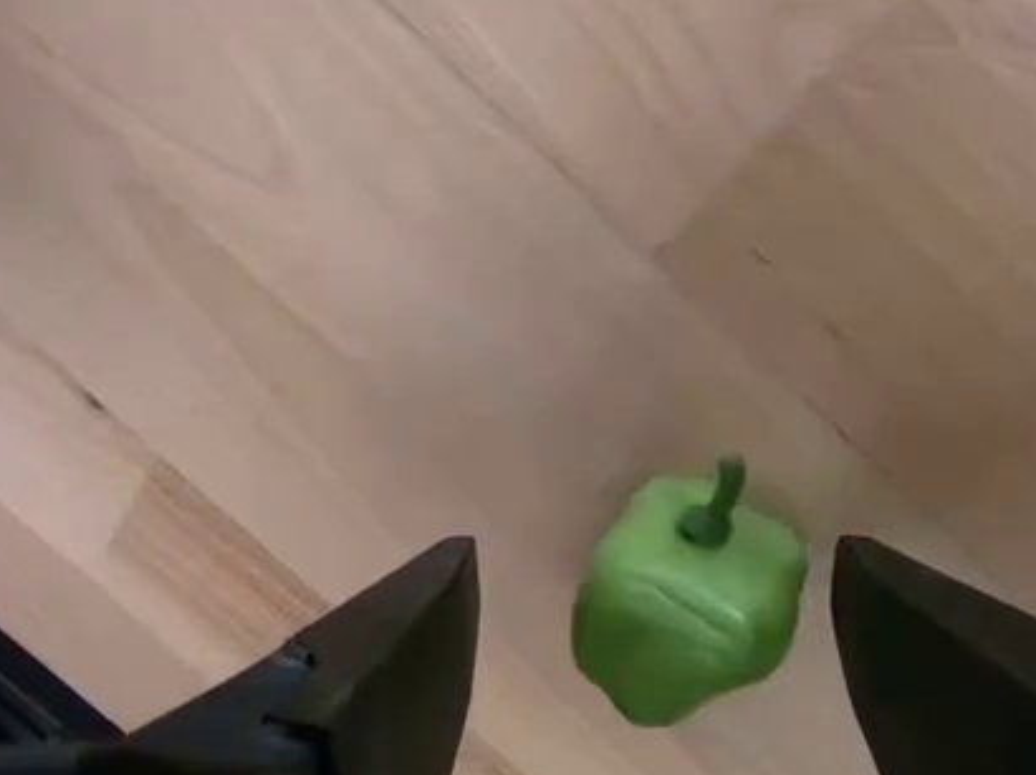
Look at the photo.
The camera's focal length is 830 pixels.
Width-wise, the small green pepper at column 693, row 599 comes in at 0.034 meters.
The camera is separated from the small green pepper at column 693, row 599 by 0.100 meters.
